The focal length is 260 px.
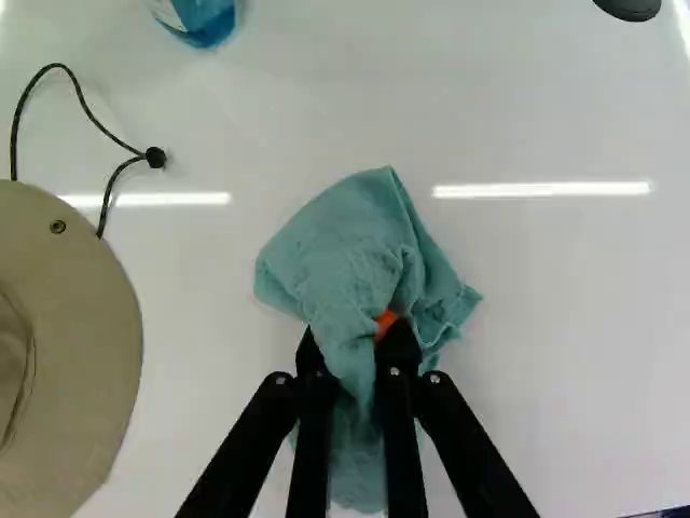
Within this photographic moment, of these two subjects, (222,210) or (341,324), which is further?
(222,210)

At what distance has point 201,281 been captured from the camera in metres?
0.22

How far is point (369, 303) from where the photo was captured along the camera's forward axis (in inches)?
4.77

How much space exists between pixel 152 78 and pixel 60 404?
30.1 centimetres

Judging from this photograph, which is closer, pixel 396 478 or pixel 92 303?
pixel 396 478

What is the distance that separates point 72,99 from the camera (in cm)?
24.7

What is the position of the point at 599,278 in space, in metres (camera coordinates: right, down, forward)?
(0.208, 0.009, 0.213)

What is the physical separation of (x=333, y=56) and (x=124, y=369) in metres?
0.34

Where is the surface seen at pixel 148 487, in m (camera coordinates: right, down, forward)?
(-0.162, 0.173, 0.197)

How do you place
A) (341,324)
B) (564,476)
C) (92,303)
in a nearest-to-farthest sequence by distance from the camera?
(341,324)
(564,476)
(92,303)

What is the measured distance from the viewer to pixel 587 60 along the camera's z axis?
0.24 meters

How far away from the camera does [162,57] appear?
25.0 centimetres

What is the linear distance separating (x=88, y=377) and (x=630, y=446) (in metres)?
0.44

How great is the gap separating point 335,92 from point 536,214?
0.697 ft

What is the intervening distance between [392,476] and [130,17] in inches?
17.70

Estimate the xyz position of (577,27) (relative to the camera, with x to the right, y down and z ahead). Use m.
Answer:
(0.227, -0.244, 0.247)

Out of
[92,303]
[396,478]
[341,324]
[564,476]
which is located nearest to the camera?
[396,478]

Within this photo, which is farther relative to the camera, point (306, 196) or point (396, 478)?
point (306, 196)

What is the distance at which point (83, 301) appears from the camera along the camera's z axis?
0.21 meters

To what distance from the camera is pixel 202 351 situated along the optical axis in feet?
0.69

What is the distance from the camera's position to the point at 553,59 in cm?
24.2

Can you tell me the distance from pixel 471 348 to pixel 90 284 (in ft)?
1.07

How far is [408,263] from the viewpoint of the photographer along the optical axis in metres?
0.14
